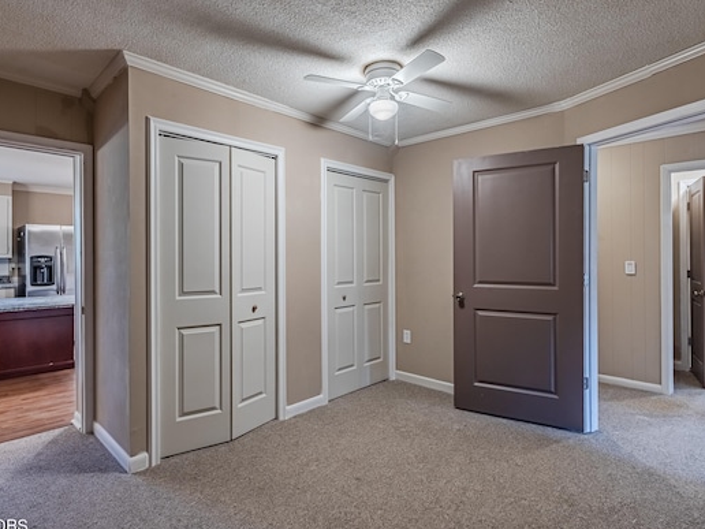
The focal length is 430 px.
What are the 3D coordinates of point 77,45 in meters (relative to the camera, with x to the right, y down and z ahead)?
(-1.49, -1.18, 2.26)

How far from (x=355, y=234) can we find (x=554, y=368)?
191cm

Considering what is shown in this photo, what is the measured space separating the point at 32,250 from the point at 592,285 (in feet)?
21.2

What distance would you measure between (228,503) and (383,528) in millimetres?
774

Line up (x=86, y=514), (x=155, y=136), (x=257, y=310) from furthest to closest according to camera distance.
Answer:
(x=257, y=310)
(x=155, y=136)
(x=86, y=514)

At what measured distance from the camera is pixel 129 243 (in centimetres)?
240

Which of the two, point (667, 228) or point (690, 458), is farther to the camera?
point (667, 228)

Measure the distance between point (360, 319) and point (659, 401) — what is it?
8.51ft

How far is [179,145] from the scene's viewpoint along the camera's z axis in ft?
8.52

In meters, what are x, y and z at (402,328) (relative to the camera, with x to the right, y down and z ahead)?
(0.49, 0.64, 4.27)

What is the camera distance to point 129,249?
7.88ft

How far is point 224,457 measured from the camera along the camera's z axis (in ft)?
8.57

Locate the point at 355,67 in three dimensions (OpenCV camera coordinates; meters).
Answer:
(0.02, -1.19, 2.57)

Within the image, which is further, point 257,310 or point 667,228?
point 667,228

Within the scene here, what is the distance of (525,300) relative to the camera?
317cm

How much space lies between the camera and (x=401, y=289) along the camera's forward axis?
426 centimetres

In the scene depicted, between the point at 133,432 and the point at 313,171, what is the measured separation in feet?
7.30

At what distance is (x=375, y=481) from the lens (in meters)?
2.35

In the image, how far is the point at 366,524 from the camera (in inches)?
77.9

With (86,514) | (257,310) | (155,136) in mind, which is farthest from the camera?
(257,310)

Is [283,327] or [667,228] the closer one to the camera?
[283,327]

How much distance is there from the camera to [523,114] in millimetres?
3421

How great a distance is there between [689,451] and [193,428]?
3104 mm
